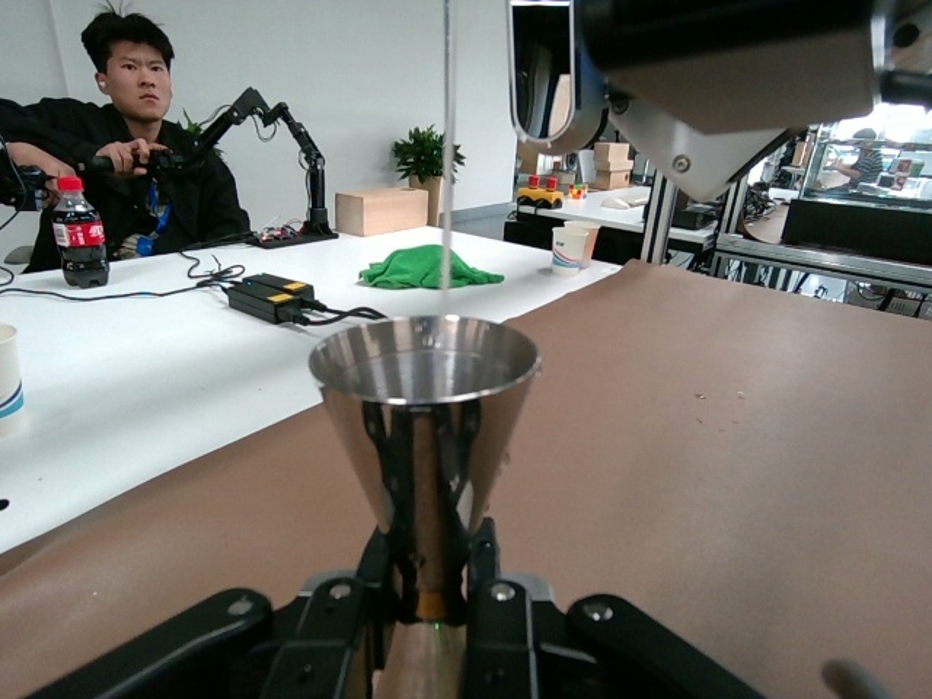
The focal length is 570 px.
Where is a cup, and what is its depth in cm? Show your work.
Location: (10, 382)
Edges: (11, 326), (11, 433)
Size in pixels = 433 - 326 = 107 px
Physical size ≈ 9.1 cm
Depth = focal length · physical size / size in pixels = 570 · 9.1 / 107 = 48.5 cm
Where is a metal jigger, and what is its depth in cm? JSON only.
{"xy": [405, 372], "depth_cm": 13.4}
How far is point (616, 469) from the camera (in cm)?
47.2
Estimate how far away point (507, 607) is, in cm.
11.6
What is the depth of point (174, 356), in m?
0.643
